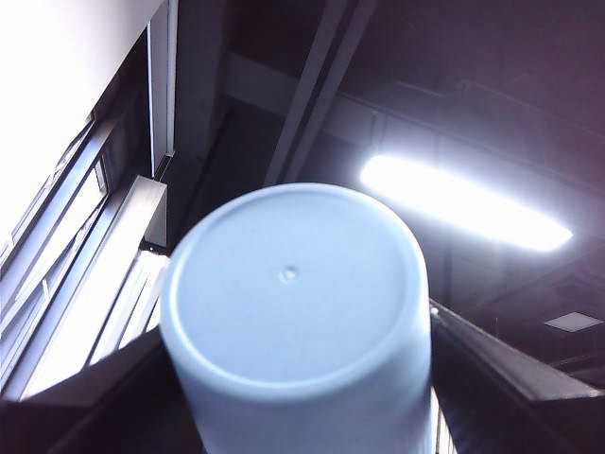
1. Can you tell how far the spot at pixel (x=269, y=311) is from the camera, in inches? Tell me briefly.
The z-distance from the camera to the spot at pixel (x=269, y=311) is 3.4 in.
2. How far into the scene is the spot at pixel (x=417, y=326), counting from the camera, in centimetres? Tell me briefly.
The spot at pixel (x=417, y=326) appears at a camera distance of 8.4 cm.
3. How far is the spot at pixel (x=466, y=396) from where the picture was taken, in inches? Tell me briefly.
The range from the camera to the spot at pixel (x=466, y=396) is 4.1 in.
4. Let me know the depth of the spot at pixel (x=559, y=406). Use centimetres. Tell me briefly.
The spot at pixel (x=559, y=406) is at a depth of 7.4 cm.
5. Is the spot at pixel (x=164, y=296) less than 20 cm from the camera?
yes
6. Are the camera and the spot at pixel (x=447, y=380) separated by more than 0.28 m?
no
